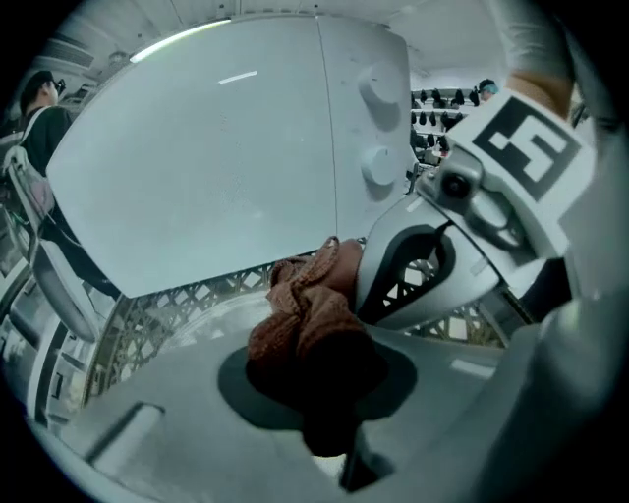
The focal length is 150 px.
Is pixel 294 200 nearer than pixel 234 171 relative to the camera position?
No

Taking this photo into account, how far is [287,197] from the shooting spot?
0.148 meters

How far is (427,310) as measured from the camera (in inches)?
3.13

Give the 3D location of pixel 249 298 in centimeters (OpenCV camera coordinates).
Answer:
(-8.0, 6.2, 16.9)

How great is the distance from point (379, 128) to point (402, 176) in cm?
7.4

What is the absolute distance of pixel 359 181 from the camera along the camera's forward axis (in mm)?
159

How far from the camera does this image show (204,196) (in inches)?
4.70

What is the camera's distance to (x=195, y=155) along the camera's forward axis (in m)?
0.095

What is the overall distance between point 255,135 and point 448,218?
6.65 inches

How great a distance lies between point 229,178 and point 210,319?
0.169m

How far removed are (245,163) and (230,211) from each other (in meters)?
0.050

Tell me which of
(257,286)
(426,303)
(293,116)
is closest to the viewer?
(426,303)

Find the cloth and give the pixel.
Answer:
(310, 320)

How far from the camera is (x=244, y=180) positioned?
124 millimetres

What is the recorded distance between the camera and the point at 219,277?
22.8cm

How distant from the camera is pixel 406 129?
0.130 metres

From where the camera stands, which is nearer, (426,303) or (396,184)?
(426,303)

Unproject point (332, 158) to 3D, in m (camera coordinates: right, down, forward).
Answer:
(0.018, -0.090, 0.136)
